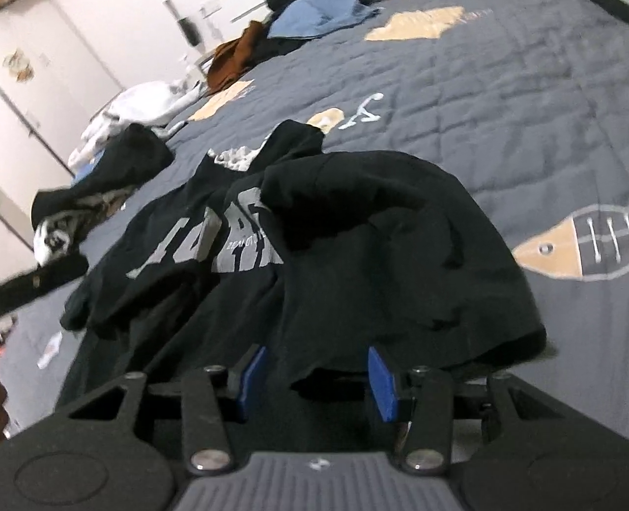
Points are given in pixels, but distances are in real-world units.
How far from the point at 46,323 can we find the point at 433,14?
0.987 meters

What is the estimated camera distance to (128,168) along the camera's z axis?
70.1 centimetres

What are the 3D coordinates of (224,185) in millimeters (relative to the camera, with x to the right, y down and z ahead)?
(-114, -89, 453)

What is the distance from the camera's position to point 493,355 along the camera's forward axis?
0.161m

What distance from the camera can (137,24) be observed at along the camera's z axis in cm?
176.2

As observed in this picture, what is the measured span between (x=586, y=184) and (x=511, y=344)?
14.2cm

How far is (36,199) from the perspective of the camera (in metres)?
0.654

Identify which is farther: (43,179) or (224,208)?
(43,179)

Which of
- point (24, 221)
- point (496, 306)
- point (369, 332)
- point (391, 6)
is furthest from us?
point (24, 221)

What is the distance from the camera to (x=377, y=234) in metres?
0.237

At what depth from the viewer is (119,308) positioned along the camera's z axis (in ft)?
1.097

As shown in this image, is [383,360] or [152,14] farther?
[152,14]

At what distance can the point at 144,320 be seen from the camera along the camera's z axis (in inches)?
12.88

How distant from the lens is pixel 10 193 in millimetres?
1534

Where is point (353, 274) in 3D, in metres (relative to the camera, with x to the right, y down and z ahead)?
(0.023, 0.011, 0.221)

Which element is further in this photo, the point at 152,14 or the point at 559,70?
the point at 152,14

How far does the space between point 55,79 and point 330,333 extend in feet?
8.389

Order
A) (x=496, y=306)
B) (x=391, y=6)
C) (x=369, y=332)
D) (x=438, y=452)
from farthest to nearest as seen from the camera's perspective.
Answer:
(x=391, y=6)
(x=369, y=332)
(x=496, y=306)
(x=438, y=452)

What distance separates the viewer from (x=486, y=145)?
0.283 m

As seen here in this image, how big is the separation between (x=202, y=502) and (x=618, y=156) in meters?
0.311

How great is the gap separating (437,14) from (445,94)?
1.346 ft

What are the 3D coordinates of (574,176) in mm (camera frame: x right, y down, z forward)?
(187, -59, 213)

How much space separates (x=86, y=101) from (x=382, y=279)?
8.334 ft
